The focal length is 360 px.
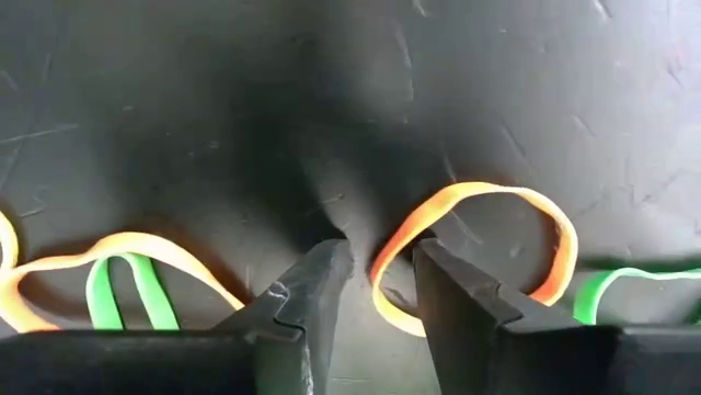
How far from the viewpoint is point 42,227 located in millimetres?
82

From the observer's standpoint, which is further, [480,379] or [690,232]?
[690,232]

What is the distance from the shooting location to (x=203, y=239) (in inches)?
3.59

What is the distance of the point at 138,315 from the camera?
0.311 ft

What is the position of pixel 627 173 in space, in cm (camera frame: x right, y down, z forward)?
(8.3, -0.6, 10.5)

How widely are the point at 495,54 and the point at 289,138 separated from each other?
5.5cm

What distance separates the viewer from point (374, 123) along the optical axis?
9.0 centimetres

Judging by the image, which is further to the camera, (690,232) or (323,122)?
(690,232)

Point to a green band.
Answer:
(619, 288)

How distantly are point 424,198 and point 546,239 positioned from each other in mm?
43

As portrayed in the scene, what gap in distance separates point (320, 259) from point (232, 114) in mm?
40

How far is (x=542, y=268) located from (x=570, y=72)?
0.194 ft

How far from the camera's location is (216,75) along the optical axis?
0.081 m

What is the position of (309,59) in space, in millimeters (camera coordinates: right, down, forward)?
(-9, -31, 82)

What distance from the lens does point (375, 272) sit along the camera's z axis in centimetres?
10.3

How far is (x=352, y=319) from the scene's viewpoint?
0.110 metres

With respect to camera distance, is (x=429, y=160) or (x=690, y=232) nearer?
(x=429, y=160)

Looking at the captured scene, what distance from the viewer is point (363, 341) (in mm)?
113
